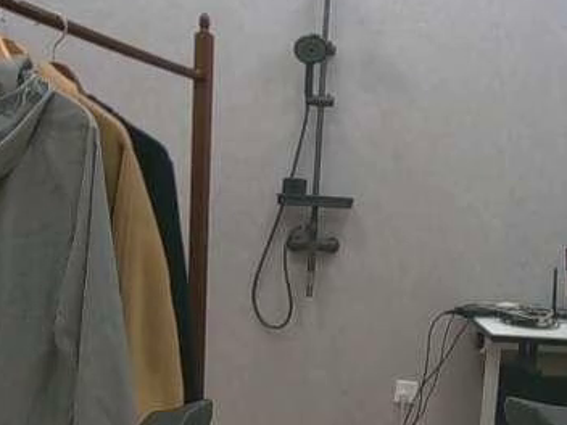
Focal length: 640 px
Input: The spot at x=380, y=353 vs the spot at x=126, y=285: is the first one farther from the camera?
Output: Yes
Input: Is it more than 4 meters from the camera to the spot at x=237, y=18?
Output: No
Input: How far off is the spot at x=42, y=36 from whoever took this picture?
Output: 2.4 meters
